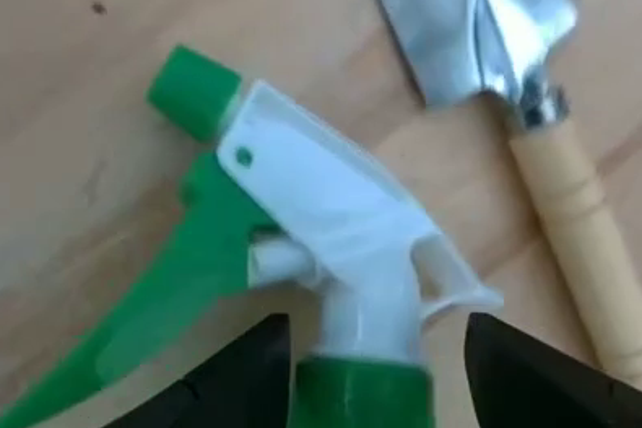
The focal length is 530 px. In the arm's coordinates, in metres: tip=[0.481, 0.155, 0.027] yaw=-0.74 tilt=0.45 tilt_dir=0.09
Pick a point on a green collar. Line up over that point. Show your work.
Green collar: at (347, 412)
Going straight down, the gripper lands at: (375, 335)
Gap right in the picture ~ -0.011 m
Gap up in the picture ~ -0.010 m
Picture right, in the arm's axes = (cos(yaw), sin(yaw)) = (cos(-0.74), sin(-0.74)) = (0.738, -0.674)
Picture up, in the arm's axes = (-sin(yaw), cos(yaw)) = (0.674, 0.738)
Move = gap right * picture right + gap up * picture up = -0.011 * (0.738, -0.674) + (-0.010) * (0.674, 0.738) = (-0.015, 0.000) m
Goal = tip + move = (0.481, 0.155) + (-0.015, 0.000) = (0.466, 0.155) m
Distance to move = sqrt((-0.015)**2 + 0.000**2) = 0.015 m
Lined up to begin with (within 0.02 m)? 0.015 < 0.02, so yes
